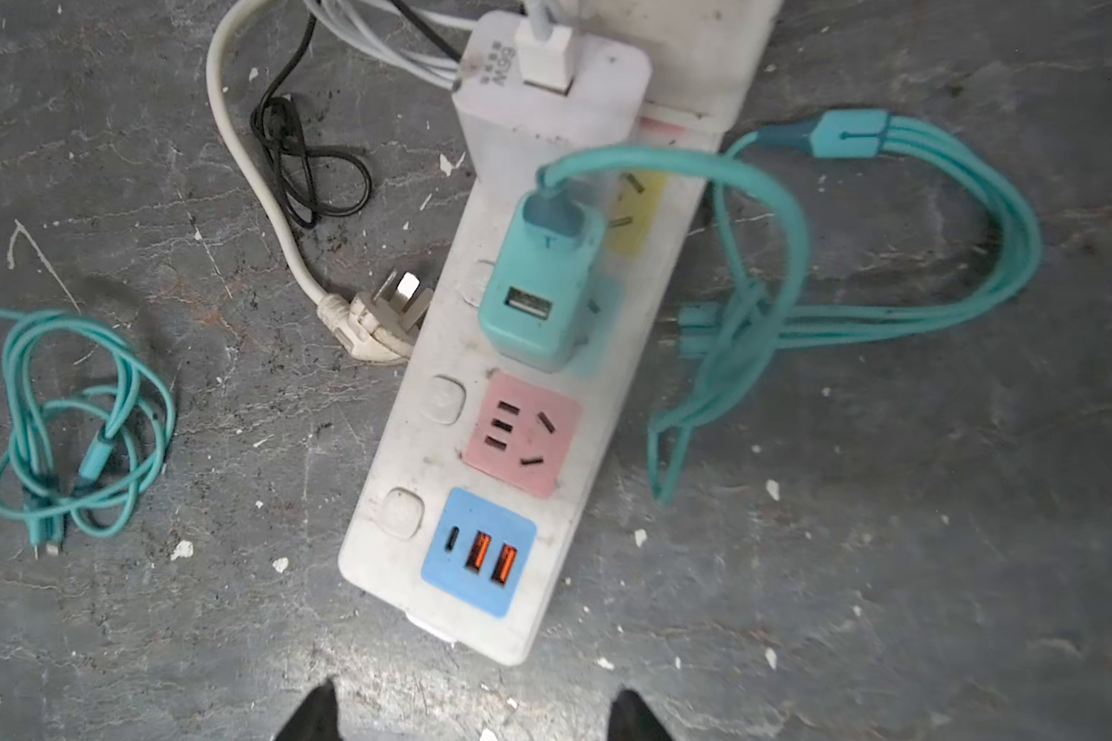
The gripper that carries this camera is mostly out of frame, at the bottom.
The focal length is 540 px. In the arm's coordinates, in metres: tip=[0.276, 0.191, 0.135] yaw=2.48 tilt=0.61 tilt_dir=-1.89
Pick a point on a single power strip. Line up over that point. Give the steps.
Single power strip: at (404, 460)
Going straight down, the gripper lands at: (545, 591)
Error right in the image ≈ -0.052 m
Error up in the image ≈ 0.042 m
Image right, in the arm's axes = (cos(yaw), sin(yaw)) = (cos(2.48), sin(2.48)) = (-0.789, 0.614)
Image up, in the arm's axes = (-sin(yaw), cos(yaw)) = (-0.614, -0.789)
Move = error right * image right + error up * image up = -0.052 * (-0.789, 0.614) + 0.042 * (-0.614, -0.789) = (0.015, -0.065) m
New position = tip + move = (0.276, 0.191) + (0.015, -0.065) = (0.291, 0.126) m
Length of the move = sqrt(0.015^2 + (-0.065)^2) = 0.067 m
Lined up to begin with (within 0.02 m)? 0.067 >= 0.02, so no
